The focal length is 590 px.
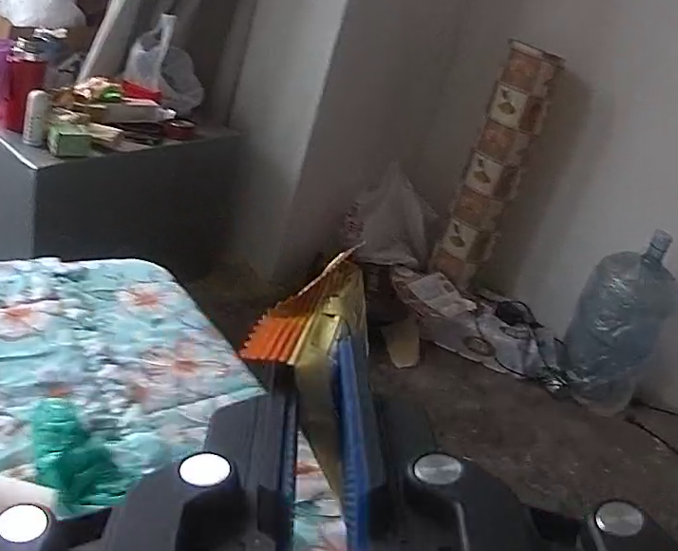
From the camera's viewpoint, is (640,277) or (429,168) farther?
(429,168)

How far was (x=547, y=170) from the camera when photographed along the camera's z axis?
64.46 inches

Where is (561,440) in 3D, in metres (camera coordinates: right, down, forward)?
(0.550, 0.414, 1.334)

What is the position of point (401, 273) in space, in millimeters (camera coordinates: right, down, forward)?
(170, -5, 1595)

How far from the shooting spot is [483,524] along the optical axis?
73 mm

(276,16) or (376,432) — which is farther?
(276,16)

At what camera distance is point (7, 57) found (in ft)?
3.147

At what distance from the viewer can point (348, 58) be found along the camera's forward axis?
134.2cm

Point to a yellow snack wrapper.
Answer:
(319, 316)

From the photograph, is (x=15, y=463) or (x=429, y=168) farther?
(x=429, y=168)

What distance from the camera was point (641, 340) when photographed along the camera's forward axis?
1394 mm

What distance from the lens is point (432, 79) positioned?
1678 mm

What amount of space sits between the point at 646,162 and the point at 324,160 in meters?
0.910

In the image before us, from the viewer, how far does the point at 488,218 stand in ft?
5.206

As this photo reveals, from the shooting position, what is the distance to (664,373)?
1.572m

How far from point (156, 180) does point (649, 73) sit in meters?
1.324

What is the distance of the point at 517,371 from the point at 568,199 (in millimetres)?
533

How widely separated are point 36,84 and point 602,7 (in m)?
1.464
